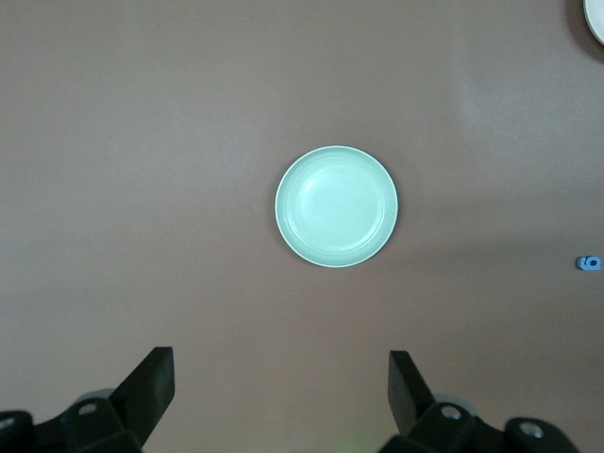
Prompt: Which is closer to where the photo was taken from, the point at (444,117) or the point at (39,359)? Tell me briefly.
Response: Going with the point at (444,117).

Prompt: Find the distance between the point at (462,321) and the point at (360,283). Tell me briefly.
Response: roughly 0.193 m

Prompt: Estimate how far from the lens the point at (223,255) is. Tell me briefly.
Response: Roughly 0.646 m.

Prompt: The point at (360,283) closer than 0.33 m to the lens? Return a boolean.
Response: false

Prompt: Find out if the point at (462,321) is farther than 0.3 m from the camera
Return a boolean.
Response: true

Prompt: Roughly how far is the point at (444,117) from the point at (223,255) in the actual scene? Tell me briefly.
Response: Around 0.438 m, point to point.

